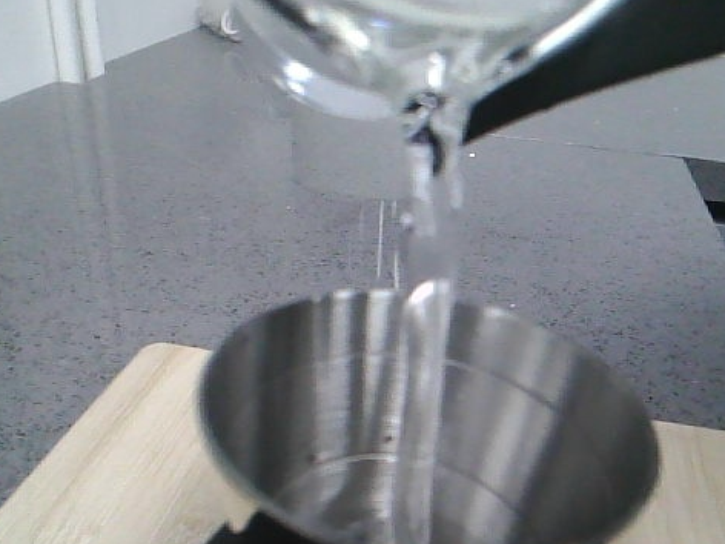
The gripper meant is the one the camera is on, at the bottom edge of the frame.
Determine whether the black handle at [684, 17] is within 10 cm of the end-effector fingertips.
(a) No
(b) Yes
b

